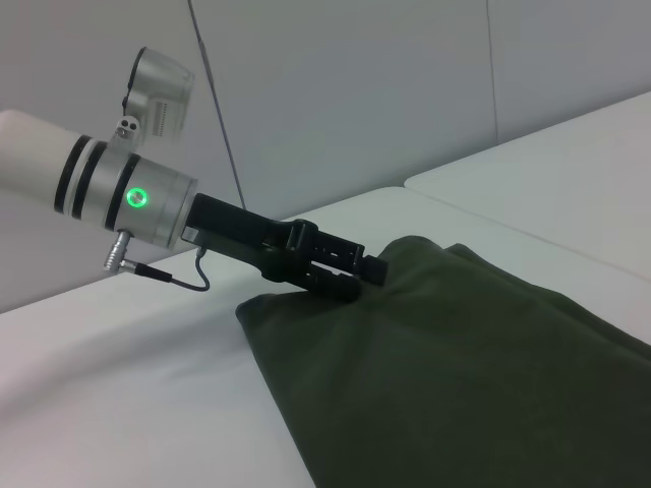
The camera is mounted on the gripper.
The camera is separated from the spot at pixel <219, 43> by 689 millimetres.
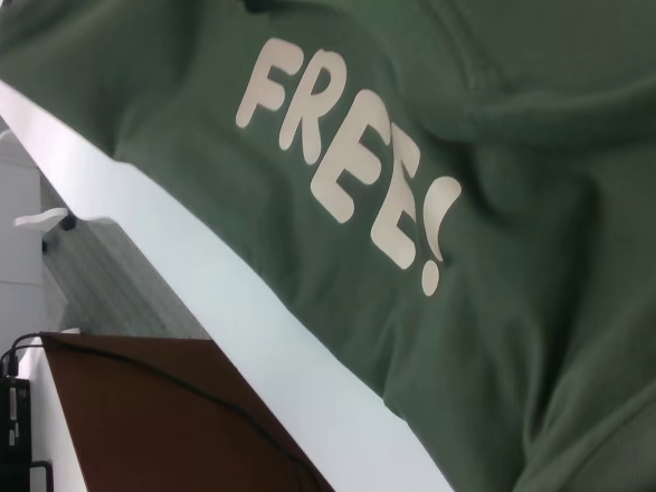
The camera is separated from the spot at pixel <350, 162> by 305 millimetres.
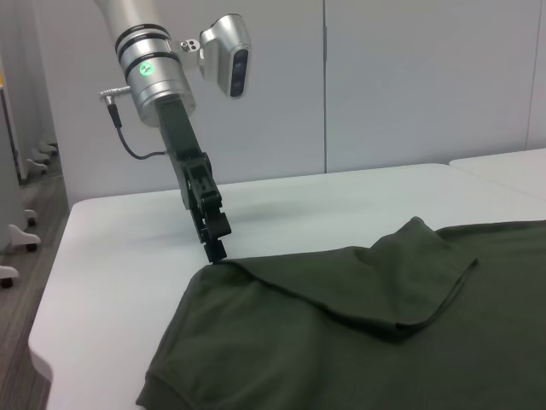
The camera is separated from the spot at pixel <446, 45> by 846 millimetres.
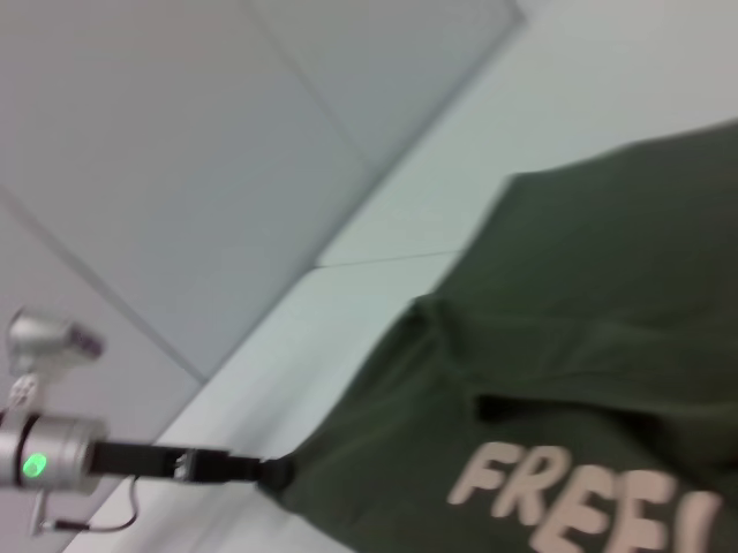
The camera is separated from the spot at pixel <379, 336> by 665 millimetres.
